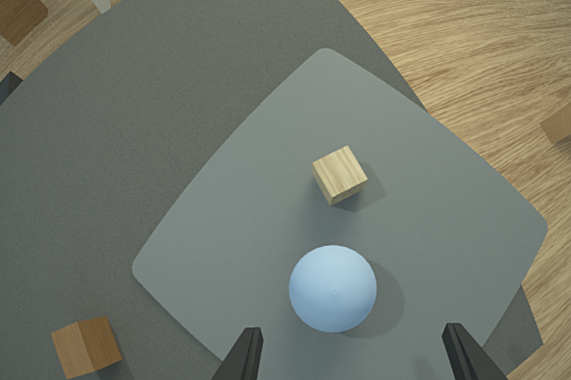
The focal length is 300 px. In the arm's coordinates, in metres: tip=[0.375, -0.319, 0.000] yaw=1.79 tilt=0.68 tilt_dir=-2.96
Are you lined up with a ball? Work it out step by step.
Ball: pixel (332, 288)
Where the gripper would land if it went straight down: (339, 306)
Offset right in the picture ≈ -0.004 m
Offset up in the picture ≈ 0.012 m
Picture right, in the arm's axes = (cos(yaw), sin(yaw)) = (cos(1.79), sin(1.79)) = (-0.217, 0.976)
Picture up, in the arm's axes = (-sin(yaw), cos(yaw)) = (-0.976, -0.217)
Move = offset right × picture right + offset up × picture up = -0.004 × (-0.217, 0.976) + 0.012 × (-0.976, -0.217) = (-0.011, -0.007) m
Target = tip + move = (0.375, -0.319) + (-0.011, -0.007) = (0.364, -0.326) m
Length of the move = √((-0.011)² + (-0.007)²) = 0.013 m
Lined up (within 0.02 m)? 0.013 < 0.02, so yes
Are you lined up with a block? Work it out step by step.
Block: pixel (339, 175)
Where the gripper would land if it went straight down: (339, 306)
Offset right in the picture ≈ 0.004 m
Offset up in the picture ≈ 0.099 m
Picture right, in the arm's axes = (cos(yaw), sin(yaw)) = (cos(1.79), sin(1.79)) = (-0.217, 0.976)
Picture up, in the arm's axes = (-sin(yaw), cos(yaw)) = (-0.976, -0.217)
Move = offset right × picture right + offset up × picture up = 0.004 × (-0.217, 0.976) + 0.099 × (-0.976, -0.217) = (-0.097, -0.018) m
Target = tip + move = (0.375, -0.319) + (-0.097, -0.018) = (0.278, -0.337) m
Length of the move = √((-0.097)² + (-0.018)²) = 0.099 m
Lined up (within 0.02 m)? 0.099 ≥ 0.02, so no
